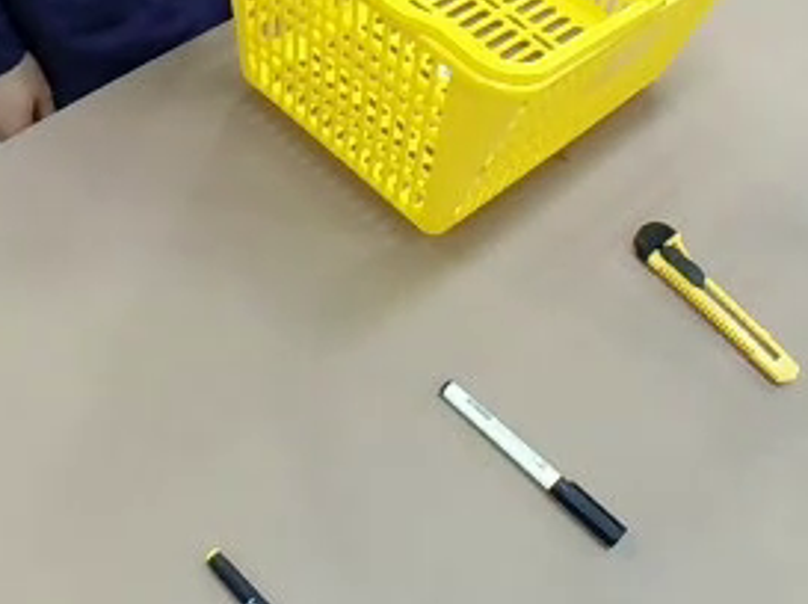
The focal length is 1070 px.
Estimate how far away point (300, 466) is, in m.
0.600
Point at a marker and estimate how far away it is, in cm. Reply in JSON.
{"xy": [569, 495], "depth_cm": 60.3}
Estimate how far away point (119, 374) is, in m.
0.612
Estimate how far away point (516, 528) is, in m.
0.599
